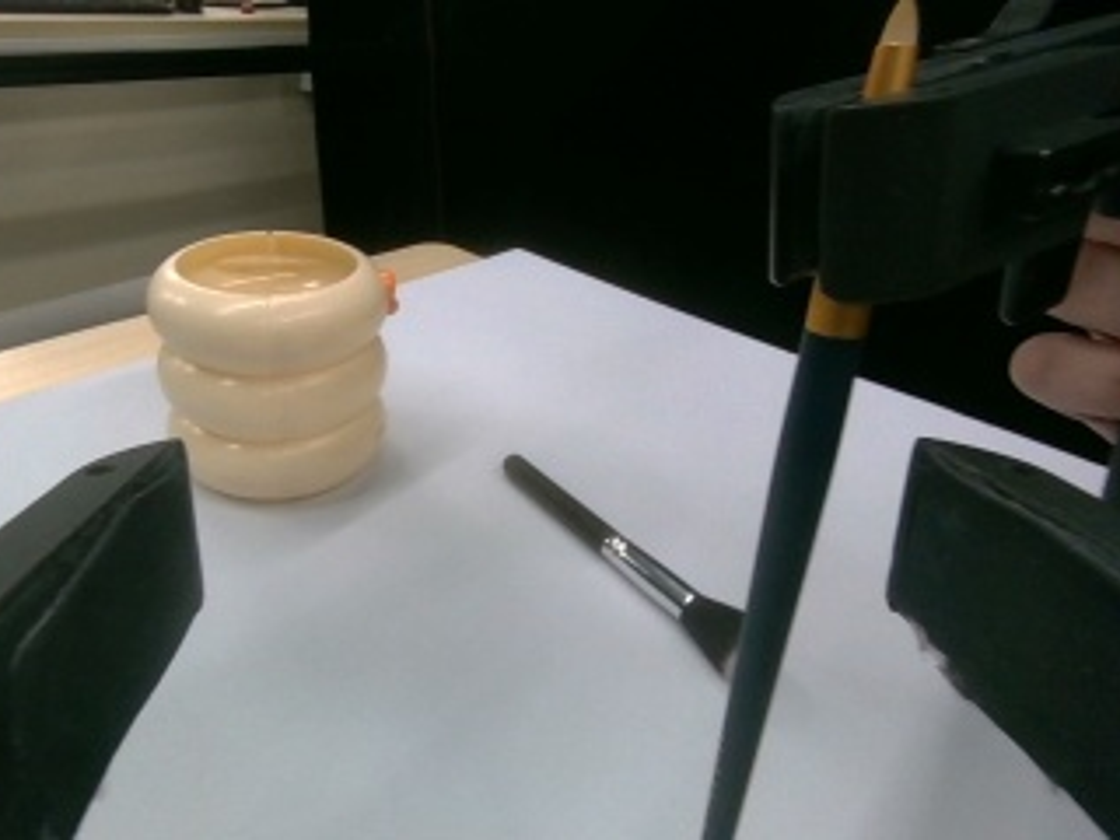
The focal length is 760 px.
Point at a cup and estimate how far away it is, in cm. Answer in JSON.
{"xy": [271, 302], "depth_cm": 30.0}
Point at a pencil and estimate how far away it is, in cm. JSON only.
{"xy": [834, 337], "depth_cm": 9.9}
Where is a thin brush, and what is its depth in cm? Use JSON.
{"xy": [708, 621], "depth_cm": 28.7}
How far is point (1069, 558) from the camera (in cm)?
6.9
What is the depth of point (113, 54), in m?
1.06
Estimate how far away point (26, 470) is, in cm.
35.5
